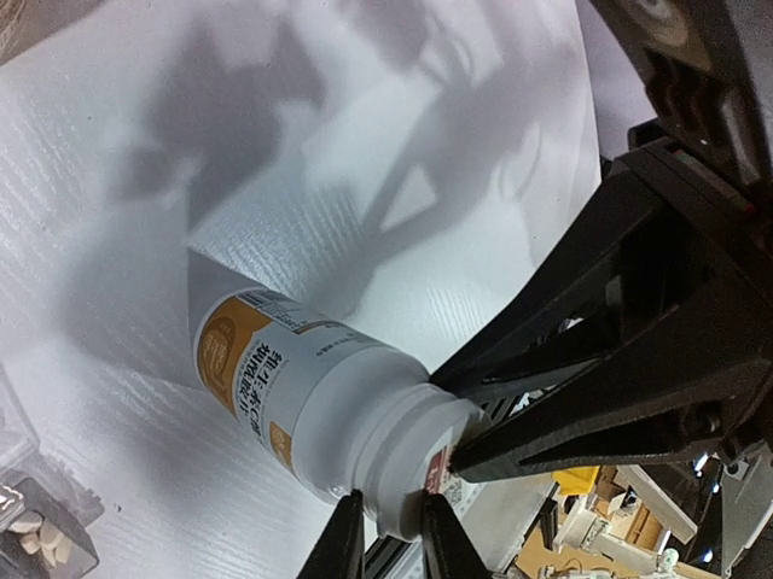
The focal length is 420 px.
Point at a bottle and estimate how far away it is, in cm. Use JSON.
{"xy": [347, 410], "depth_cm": 9.5}
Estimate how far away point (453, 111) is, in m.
0.224
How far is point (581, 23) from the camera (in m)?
0.366
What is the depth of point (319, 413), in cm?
9.6
